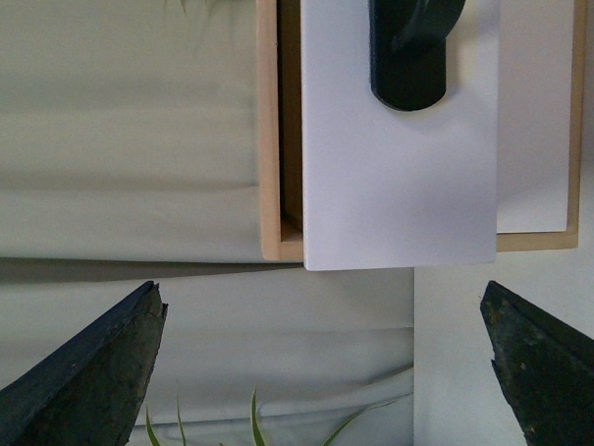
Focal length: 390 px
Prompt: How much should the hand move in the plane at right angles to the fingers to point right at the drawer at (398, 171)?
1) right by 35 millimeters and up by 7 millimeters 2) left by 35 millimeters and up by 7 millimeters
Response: 1) right by 35 millimeters and up by 7 millimeters

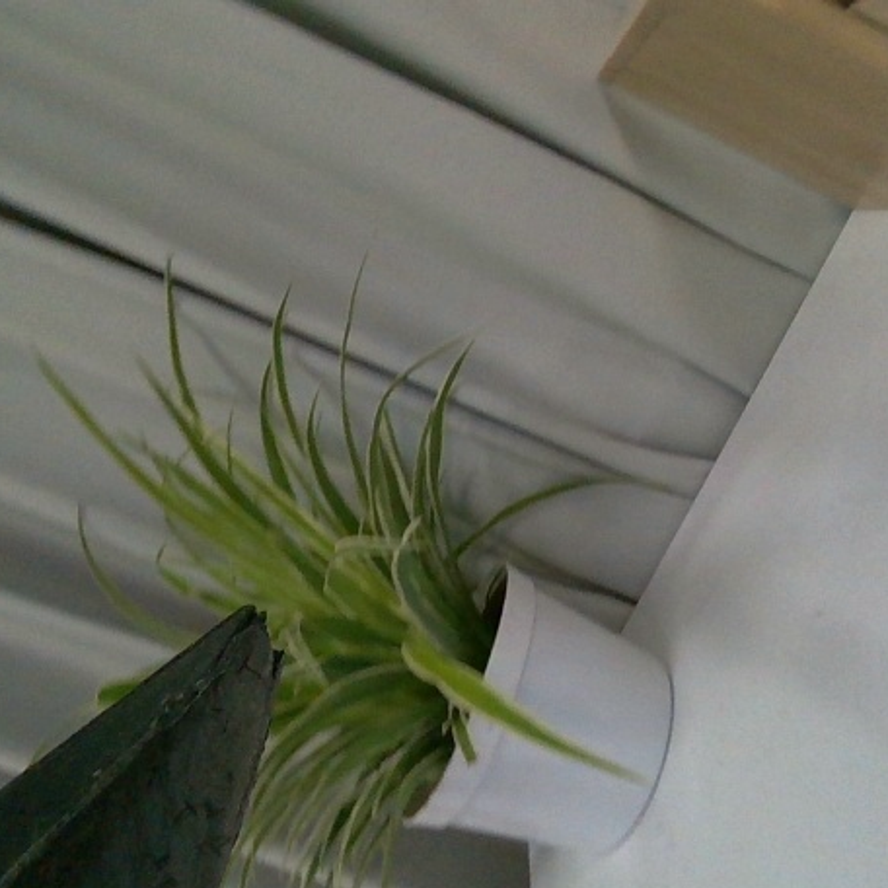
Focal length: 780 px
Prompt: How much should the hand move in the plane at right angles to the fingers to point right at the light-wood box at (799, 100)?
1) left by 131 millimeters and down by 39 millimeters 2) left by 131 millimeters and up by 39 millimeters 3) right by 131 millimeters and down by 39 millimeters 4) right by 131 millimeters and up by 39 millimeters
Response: 4) right by 131 millimeters and up by 39 millimeters

